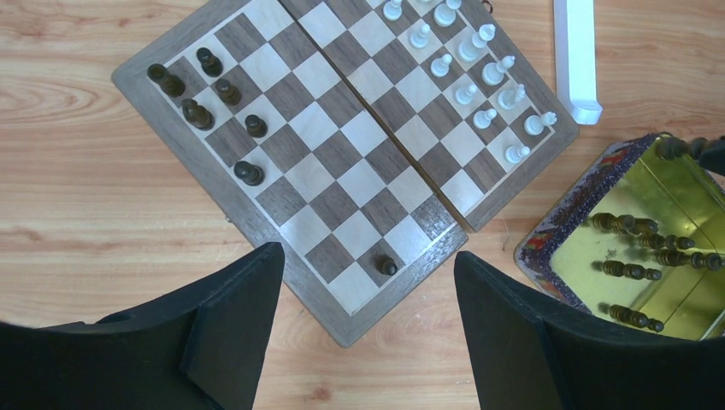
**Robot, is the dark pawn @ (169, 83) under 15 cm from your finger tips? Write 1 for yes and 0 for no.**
0

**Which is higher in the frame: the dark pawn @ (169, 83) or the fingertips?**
the dark pawn @ (169, 83)

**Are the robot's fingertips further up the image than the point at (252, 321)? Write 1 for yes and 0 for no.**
1

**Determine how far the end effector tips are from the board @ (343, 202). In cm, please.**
16 cm

